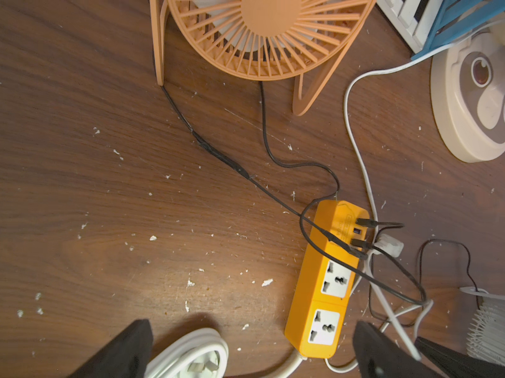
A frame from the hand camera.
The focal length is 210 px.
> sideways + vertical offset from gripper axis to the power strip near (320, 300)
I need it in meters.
Right 0.075 m; down 0.100 m
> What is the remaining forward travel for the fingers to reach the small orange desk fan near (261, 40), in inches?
4.9 in
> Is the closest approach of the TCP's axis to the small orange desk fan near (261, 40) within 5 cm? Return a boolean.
False
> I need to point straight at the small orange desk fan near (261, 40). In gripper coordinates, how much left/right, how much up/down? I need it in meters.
Right 0.009 m; up 0.117 m
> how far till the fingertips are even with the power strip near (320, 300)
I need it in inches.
3.7 in
